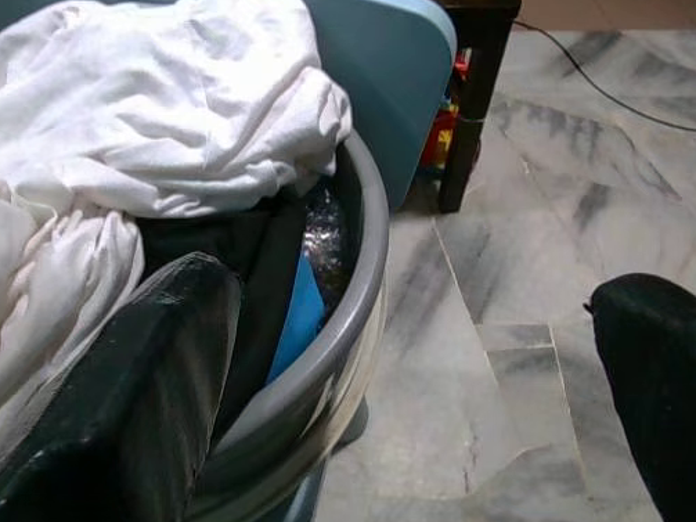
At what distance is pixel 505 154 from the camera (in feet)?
4.076

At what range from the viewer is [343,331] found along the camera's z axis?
0.291 meters

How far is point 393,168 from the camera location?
479mm

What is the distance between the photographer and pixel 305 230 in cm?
34.4

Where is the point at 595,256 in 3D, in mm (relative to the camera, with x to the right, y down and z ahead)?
(494, -8, 1077)

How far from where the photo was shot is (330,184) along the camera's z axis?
0.386 metres

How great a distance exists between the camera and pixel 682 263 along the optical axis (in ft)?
3.518

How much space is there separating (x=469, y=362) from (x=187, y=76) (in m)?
0.731

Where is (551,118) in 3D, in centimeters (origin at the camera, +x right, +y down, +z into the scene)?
(49.4, -34.5, 132.3)

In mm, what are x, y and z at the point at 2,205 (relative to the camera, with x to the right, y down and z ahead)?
(-154, -25, 253)

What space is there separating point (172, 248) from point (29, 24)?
0.676 feet

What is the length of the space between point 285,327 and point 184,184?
0.098 meters

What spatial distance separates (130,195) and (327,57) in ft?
0.647

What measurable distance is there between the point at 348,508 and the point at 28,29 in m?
0.699

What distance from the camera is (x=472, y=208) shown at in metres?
1.142

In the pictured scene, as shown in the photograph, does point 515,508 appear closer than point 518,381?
Yes

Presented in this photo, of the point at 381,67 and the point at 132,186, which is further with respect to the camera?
the point at 381,67

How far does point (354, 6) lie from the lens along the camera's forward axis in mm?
396

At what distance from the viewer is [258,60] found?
1.129 ft

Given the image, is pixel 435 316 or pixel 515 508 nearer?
pixel 515 508

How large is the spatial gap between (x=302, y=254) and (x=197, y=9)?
0.574 ft

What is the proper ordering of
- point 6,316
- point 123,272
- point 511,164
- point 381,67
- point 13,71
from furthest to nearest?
1. point 511,164
2. point 381,67
3. point 13,71
4. point 123,272
5. point 6,316

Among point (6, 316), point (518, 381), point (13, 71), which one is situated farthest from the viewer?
point (518, 381)
